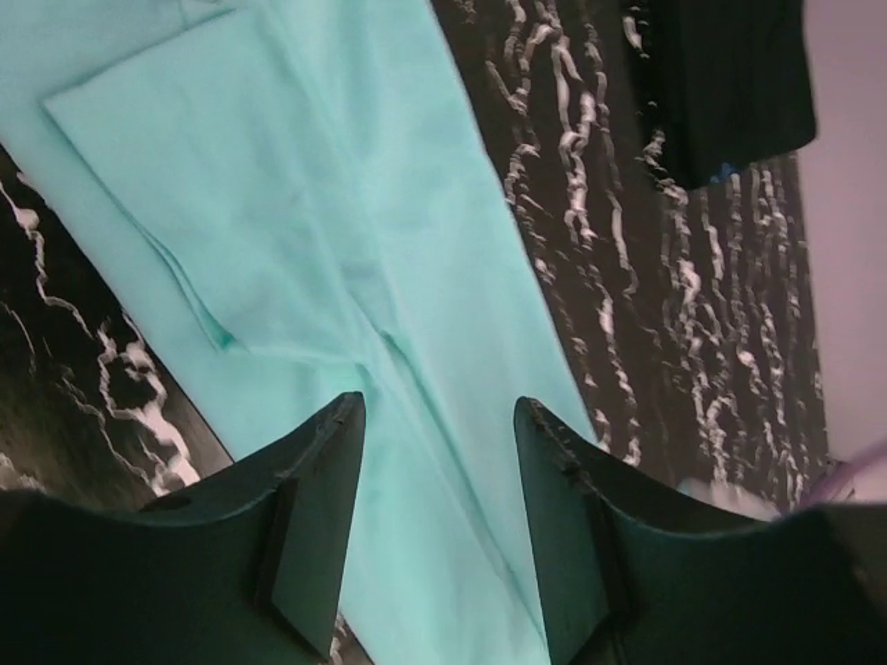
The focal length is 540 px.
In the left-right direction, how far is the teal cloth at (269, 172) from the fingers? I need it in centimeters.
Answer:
8.2 cm left
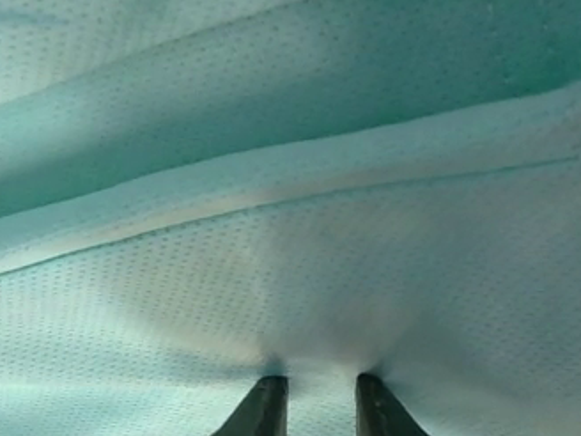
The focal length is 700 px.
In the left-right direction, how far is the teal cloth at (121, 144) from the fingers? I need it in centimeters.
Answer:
2.9 cm left
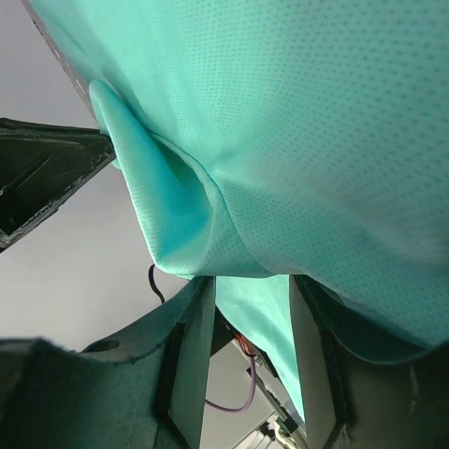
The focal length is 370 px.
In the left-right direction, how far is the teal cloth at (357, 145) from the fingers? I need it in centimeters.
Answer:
2.1 cm right
